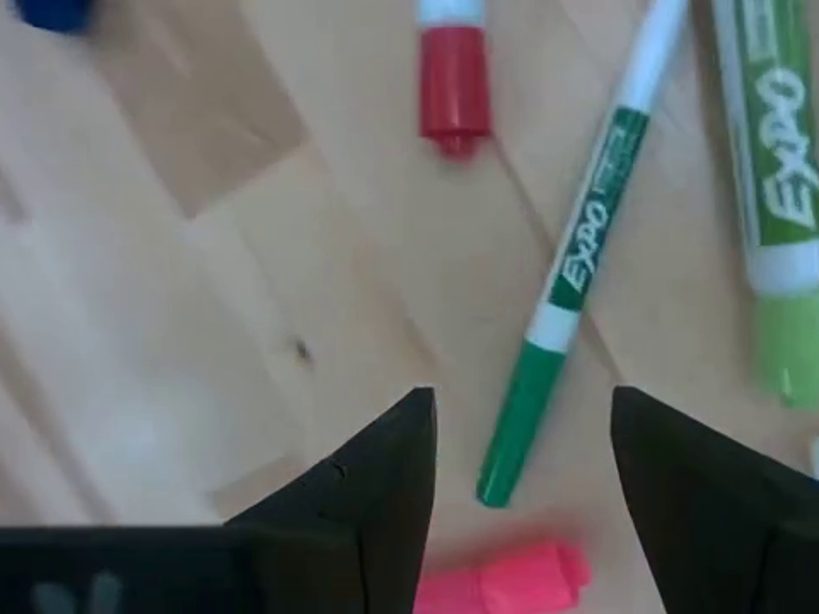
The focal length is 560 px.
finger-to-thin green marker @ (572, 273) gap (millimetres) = 40
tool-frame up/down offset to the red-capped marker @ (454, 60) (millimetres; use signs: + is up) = 65
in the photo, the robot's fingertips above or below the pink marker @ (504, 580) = above
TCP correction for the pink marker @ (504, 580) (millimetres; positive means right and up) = -2, -65
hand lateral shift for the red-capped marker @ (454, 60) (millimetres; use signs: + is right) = -14
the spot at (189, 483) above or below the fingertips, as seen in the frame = below
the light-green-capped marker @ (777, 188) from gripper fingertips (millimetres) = 71
